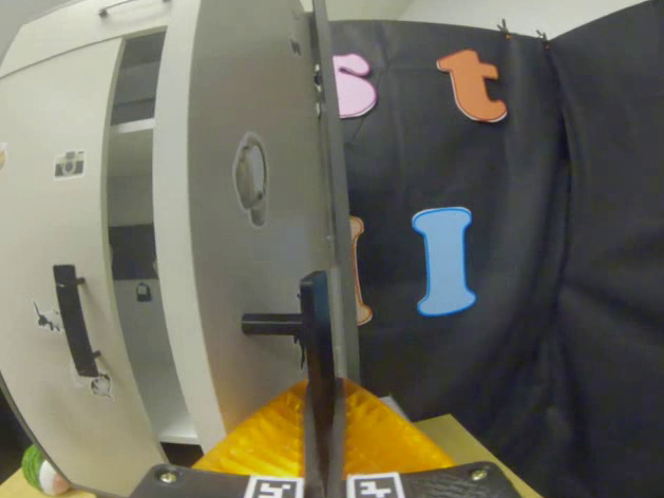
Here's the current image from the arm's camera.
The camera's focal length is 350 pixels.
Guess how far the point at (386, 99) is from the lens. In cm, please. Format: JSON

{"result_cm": 83.6}

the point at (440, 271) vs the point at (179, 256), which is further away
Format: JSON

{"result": "point at (440, 271)"}

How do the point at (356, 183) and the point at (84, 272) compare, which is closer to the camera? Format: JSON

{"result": "point at (84, 272)"}

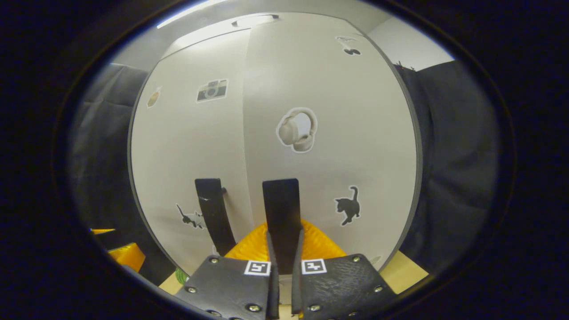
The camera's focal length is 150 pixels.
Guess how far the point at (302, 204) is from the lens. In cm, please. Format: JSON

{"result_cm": 16.4}

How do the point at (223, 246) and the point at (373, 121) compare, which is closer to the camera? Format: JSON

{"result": "point at (223, 246)"}

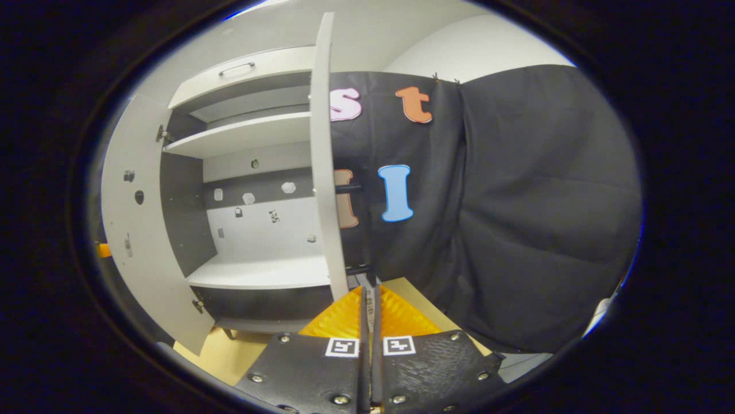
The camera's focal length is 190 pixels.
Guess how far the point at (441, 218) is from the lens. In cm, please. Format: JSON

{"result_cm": 98.7}

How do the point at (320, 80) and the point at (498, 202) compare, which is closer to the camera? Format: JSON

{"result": "point at (320, 80)"}

